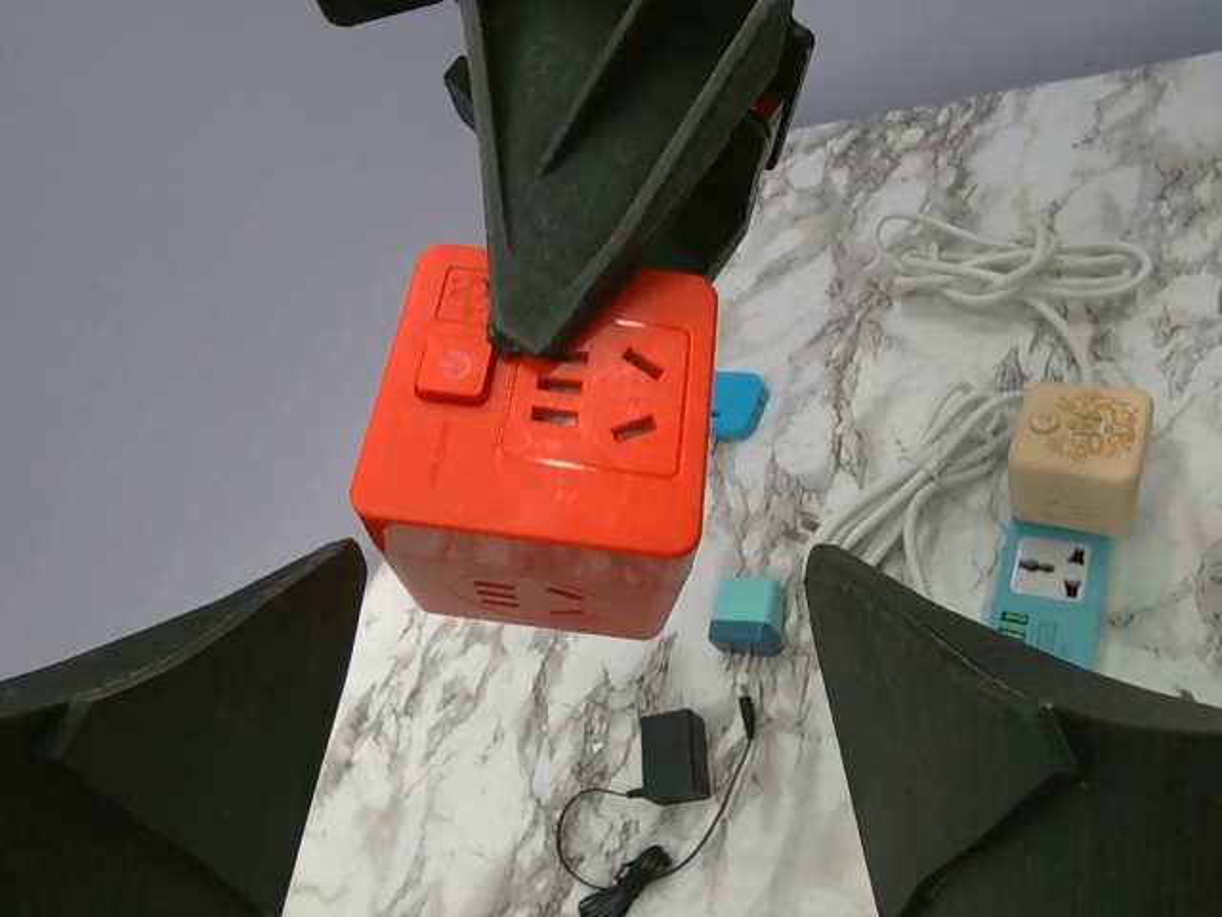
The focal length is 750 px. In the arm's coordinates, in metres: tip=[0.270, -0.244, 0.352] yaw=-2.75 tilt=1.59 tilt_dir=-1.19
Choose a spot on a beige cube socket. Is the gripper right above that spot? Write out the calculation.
Beige cube socket: at (1083, 434)
Spot straight below the gripper: (583, 562)
Offset right in the picture ≈ 0.140 m
Offset up in the picture ≈ 0.167 m
Picture right, in the arm's axes = (cos(yaw), sin(yaw)) = (cos(-2.75), sin(-2.75)) = (-0.924, -0.382)
Picture up, in the arm's axes = (-sin(yaw), cos(yaw)) = (0.382, -0.924)
Move = offset right · picture right + offset up · picture up = 0.140 · (-0.924, -0.382) + 0.167 · (0.382, -0.924) = (-0.066, -0.208) m
Target = tip + move = (0.270, -0.244) + (-0.066, -0.208) = (0.204, -0.452) m
Distance to move = √((-0.066)² + (-0.208)²) = 0.218 m
Lined up (within 0.02 m)? 0.218 ≥ 0.02, so no
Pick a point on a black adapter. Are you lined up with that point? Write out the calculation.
Black adapter: at (673, 736)
Spot straight below the gripper: (583, 562)
Offset right in the picture ≈ -0.120 m (measured parallel to the ground, though from here the point appears right of the landing spot)
Offset up in the picture ≈ 0.090 m (measured parallel to the ground, though from here the point appears below the landing spot)
Picture right, in the arm's axes = (cos(yaw), sin(yaw)) = (cos(-2.75), sin(-2.75)) = (-0.924, -0.382)
Picture up, in the arm's axes = (-sin(yaw), cos(yaw)) = (0.382, -0.924)
Move = offset right · picture right + offset up · picture up = -0.120 · (-0.924, -0.382) + 0.090 · (0.382, -0.924) = (0.145, -0.037) m
Target = tip + move = (0.270, -0.244) + (0.145, -0.037) = (0.415, -0.281) m
Distance to move = √(0.145² + (-0.037)²) = 0.150 m
Lined up (within 0.02 m)? 0.150 ≥ 0.02, so no
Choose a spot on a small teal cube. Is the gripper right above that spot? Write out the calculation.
Small teal cube: at (749, 612)
Spot straight below the gripper: (583, 562)
Offset right in the picture ≈ -0.061 m (measured parallel to the ground, though from here the point appears right of the landing spot)
Offset up in the picture ≈ 0.157 m (measured parallel to the ground, though from here the point appears below the landing spot)
Picture right, in the arm's axes = (cos(yaw), sin(yaw)) = (cos(-2.75), sin(-2.75)) = (-0.924, -0.382)
Picture up, in the arm's axes = (-sin(yaw), cos(yaw)) = (0.382, -0.924)
Move = offset right · picture right + offset up · picture up = -0.061 · (-0.924, -0.382) + 0.157 · (0.382, -0.924) = (0.116, -0.122) m
Target = tip + move = (0.270, -0.244) + (0.116, -0.122) = (0.386, -0.366) m
Distance to move = √(0.116² + (-0.122)²) = 0.168 m
Lined up (within 0.02 m)? 0.168 ≥ 0.02, so no
